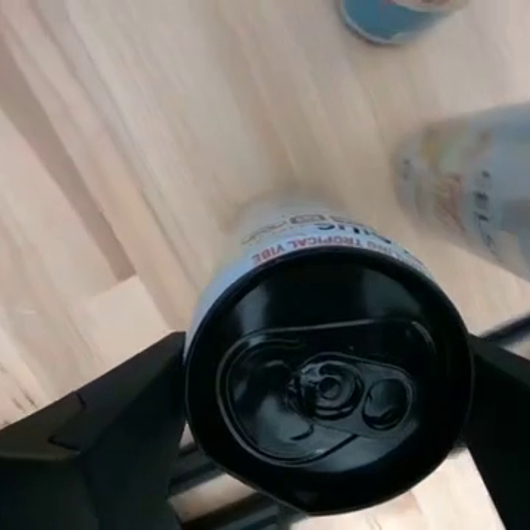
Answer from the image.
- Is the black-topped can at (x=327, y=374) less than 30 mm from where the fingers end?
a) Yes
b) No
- a
